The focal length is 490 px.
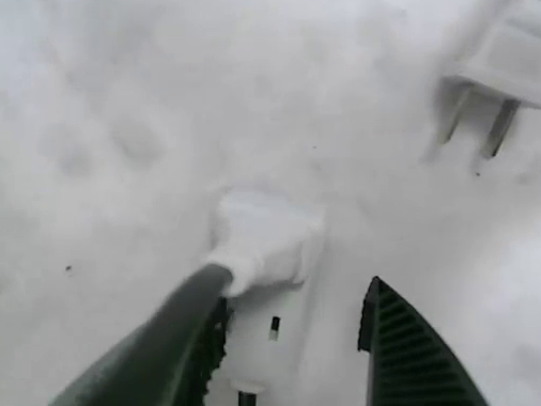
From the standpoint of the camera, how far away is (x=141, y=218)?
14.0 centimetres

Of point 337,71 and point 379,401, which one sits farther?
point 337,71

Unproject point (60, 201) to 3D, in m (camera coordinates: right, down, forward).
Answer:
(-0.061, 0.000, 0.137)

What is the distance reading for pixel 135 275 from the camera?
14.4 centimetres

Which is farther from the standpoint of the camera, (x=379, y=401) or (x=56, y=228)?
(x=56, y=228)

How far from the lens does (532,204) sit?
0.139 meters

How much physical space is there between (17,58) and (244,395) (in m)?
0.115

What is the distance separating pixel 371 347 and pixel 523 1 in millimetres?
88

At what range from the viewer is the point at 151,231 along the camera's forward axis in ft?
0.461

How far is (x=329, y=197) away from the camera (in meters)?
0.139

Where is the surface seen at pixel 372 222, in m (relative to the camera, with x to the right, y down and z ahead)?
(0.029, 0.006, 0.141)

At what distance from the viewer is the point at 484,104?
130 mm

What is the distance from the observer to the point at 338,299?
0.483ft

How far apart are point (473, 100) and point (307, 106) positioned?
43 millimetres

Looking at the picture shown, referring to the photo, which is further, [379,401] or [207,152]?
[207,152]

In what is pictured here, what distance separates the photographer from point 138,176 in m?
0.136

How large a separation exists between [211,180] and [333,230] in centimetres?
3.8

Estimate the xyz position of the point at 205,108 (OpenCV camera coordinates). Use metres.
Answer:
(-0.018, -0.026, 0.132)

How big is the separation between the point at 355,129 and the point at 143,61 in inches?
2.35

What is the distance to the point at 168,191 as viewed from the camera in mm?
138

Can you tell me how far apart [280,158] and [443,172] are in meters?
0.045
